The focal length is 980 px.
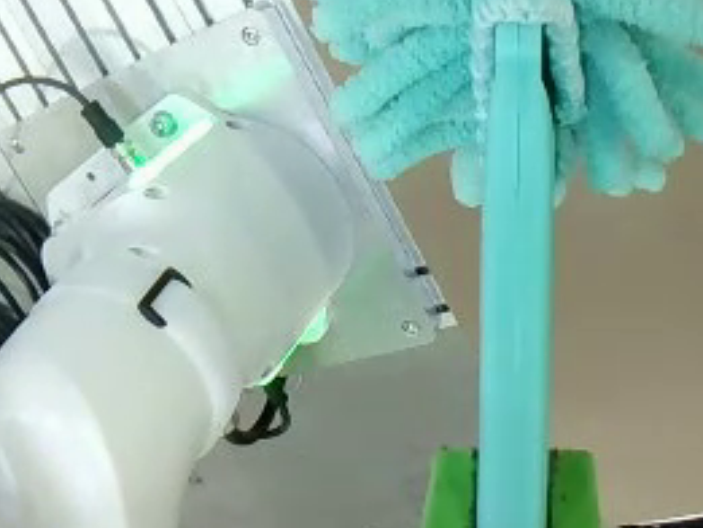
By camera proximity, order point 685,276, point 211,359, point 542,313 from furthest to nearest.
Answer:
point 211,359
point 685,276
point 542,313

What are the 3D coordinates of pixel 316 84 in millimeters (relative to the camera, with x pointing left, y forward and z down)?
(21, 551, -103)

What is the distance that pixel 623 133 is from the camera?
0.466 feet

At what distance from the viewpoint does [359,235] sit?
23.22 inches

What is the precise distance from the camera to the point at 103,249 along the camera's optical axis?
492mm

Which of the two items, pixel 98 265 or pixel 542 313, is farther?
pixel 98 265

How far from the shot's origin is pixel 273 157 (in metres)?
0.552

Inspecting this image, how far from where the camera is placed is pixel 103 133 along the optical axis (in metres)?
0.557

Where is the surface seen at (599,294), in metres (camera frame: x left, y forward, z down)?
(-0.105, 0.403, 0.014)

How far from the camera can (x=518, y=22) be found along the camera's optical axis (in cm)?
12.6

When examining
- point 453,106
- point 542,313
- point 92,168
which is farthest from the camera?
point 92,168

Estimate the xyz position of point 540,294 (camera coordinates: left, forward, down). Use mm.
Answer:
(-24, 123, 4)

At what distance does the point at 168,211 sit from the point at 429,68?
14.64 inches

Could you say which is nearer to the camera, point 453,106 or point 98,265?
point 453,106

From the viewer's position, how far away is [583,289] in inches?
15.92

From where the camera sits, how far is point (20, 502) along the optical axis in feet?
1.296

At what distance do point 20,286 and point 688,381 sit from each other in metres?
0.504

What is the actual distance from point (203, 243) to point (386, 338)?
18.5cm

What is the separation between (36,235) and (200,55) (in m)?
0.211

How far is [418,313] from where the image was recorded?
2.036 ft

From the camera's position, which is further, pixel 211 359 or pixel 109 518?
pixel 211 359

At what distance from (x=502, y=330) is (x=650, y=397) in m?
0.327

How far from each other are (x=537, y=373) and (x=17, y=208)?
62.4 centimetres
